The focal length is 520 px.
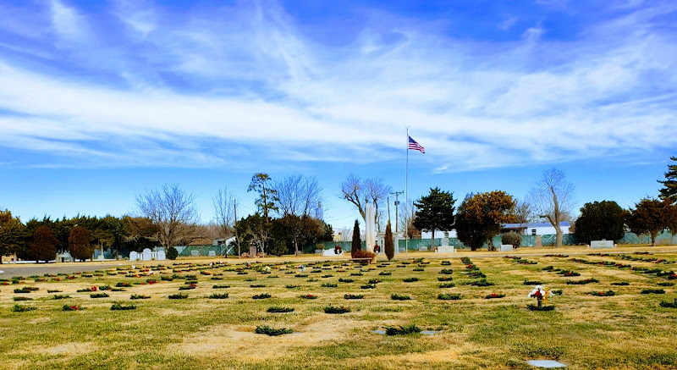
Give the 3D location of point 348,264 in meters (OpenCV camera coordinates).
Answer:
(0.54, 4.41, 28.91)

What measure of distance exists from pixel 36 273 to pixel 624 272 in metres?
26.2

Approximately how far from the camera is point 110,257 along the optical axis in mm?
58750

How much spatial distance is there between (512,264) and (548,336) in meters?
18.7

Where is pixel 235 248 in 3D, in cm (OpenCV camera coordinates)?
(-1111, 686, 5641)

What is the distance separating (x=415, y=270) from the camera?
2184 cm

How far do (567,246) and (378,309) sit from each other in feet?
174

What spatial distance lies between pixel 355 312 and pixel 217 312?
101 inches

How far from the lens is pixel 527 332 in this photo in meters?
6.85

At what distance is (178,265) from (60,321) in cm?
2523

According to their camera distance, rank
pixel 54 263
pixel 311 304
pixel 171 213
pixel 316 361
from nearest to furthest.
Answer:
pixel 316 361, pixel 311 304, pixel 54 263, pixel 171 213

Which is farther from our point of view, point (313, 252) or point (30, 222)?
point (313, 252)

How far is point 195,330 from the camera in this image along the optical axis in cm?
762

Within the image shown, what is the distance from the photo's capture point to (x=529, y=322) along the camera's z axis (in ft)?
25.0

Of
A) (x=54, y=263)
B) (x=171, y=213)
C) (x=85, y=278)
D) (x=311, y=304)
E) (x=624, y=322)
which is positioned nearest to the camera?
(x=624, y=322)

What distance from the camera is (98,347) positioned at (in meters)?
6.42

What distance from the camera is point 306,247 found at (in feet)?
198

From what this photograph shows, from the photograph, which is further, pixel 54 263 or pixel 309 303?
pixel 54 263

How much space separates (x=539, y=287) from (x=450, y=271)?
35.9ft

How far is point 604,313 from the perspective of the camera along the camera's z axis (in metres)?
8.30

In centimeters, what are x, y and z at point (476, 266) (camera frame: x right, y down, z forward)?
(624, 366, 2355)

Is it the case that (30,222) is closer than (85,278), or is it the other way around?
(85,278)

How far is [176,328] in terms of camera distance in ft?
25.4
